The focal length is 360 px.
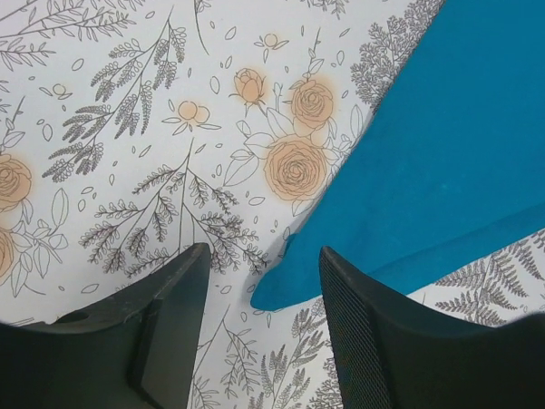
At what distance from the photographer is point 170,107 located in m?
0.20

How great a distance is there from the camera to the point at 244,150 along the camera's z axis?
0.688 feet

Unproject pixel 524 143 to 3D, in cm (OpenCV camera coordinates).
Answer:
(16.7, -4.0, 23.7)

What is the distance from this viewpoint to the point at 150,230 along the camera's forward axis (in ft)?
0.66

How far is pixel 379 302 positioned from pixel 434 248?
0.540 ft

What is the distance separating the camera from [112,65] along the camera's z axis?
0.626ft

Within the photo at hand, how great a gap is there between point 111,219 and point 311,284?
0.12 metres

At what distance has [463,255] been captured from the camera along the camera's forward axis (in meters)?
0.24

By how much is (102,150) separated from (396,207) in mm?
177

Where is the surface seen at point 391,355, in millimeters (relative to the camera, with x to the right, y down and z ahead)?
(21, 27, 62)

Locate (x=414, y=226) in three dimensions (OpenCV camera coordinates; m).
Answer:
(0.091, 0.014, 0.229)

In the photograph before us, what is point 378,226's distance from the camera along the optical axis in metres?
0.22

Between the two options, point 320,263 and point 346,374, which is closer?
point 346,374

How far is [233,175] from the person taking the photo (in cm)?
20.9

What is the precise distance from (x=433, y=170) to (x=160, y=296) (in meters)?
0.20

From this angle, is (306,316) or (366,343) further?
(306,316)

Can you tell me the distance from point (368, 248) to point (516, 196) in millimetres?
112

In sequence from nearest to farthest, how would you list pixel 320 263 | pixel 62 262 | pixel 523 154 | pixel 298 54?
pixel 320 263, pixel 62 262, pixel 298 54, pixel 523 154

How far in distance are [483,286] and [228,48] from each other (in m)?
0.23

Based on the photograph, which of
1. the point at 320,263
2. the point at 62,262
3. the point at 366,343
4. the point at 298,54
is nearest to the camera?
the point at 366,343

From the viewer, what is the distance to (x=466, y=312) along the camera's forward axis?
25.3cm

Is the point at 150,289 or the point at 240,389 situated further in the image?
the point at 240,389

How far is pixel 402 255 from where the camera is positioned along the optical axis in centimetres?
22.8
